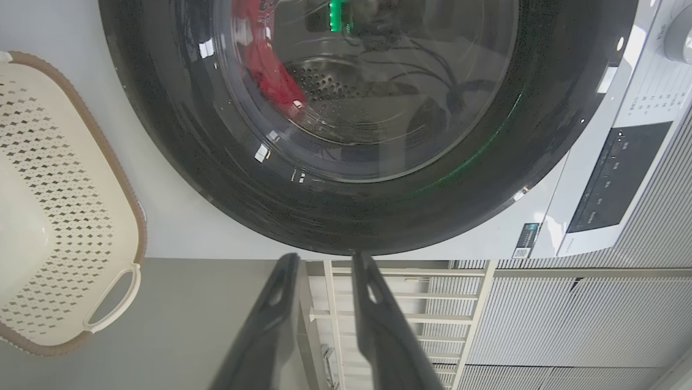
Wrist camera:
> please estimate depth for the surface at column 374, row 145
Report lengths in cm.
It's roughly 44.8 cm from the lens.
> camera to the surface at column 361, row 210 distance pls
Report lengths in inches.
The depth is 16.9 in.
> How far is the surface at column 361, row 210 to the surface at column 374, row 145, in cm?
Roughly 8.8 cm.
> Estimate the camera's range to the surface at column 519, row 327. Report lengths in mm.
2038 mm from the camera.
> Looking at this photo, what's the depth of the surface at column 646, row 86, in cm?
I'd estimate 37.6 cm.
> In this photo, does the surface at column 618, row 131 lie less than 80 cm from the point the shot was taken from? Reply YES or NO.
YES
